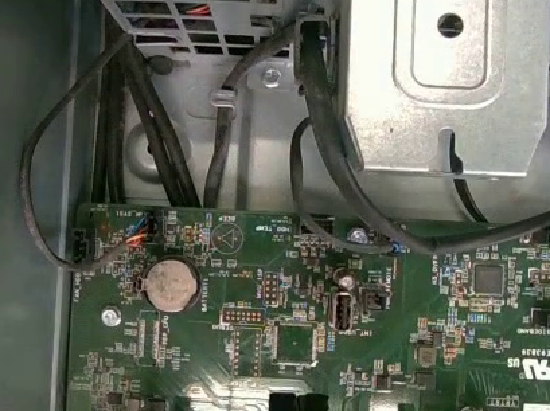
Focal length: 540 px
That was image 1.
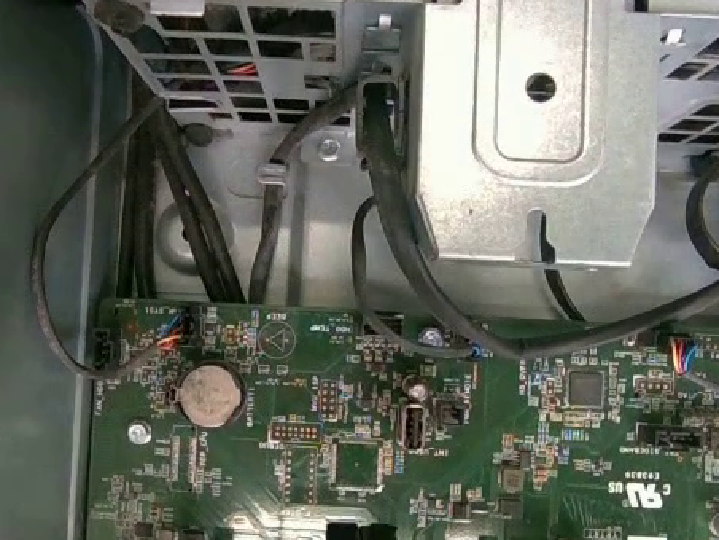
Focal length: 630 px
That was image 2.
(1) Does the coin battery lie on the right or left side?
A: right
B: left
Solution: B
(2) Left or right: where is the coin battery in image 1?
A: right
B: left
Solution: B
